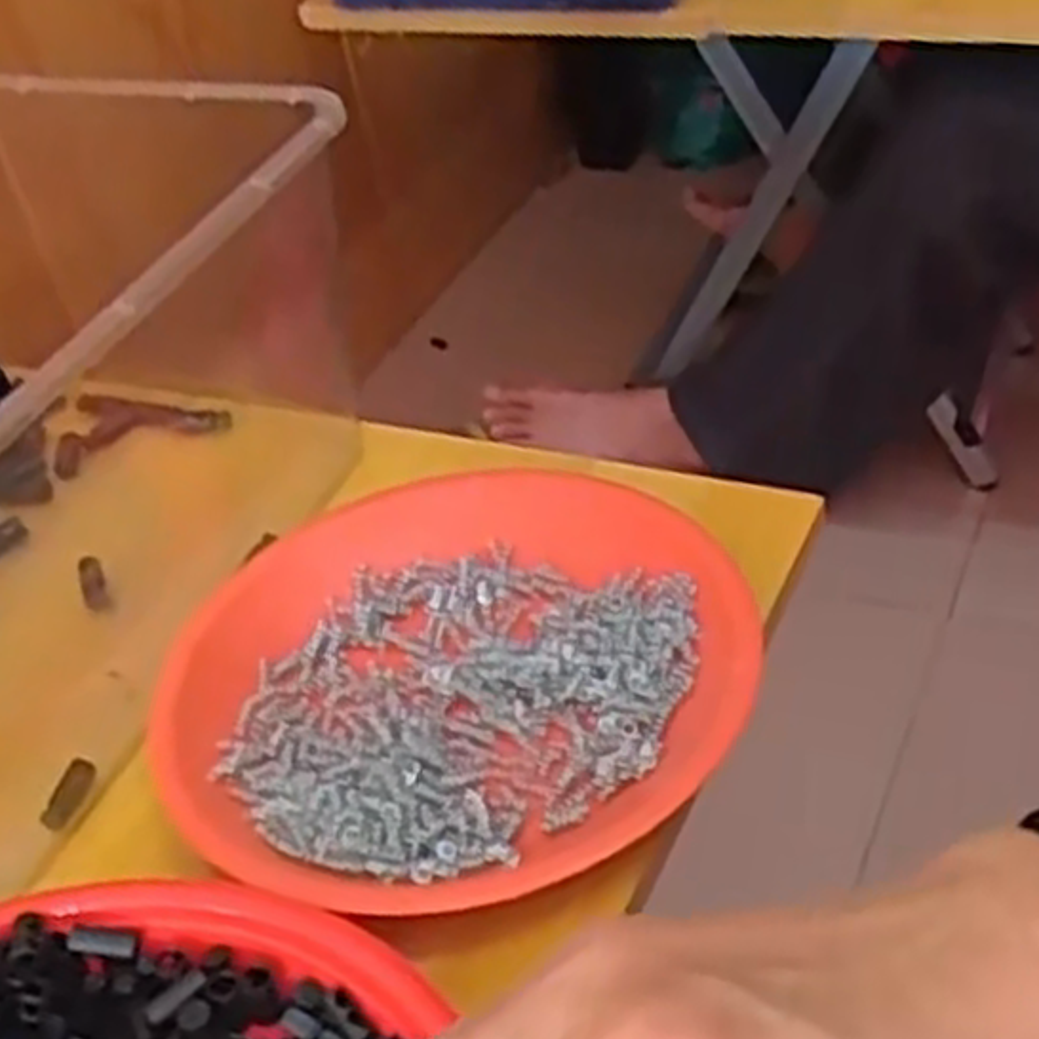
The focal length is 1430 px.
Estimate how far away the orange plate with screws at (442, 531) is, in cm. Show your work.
Opposite edges: (152, 698), (755, 698)
Physical span: about 20.1 cm
Apparent span = 755 - 152 = 603 px
Distance from the camera = focal length * physical span / apparent span = 1430 * 20.1 / 603 = 47.7 cm
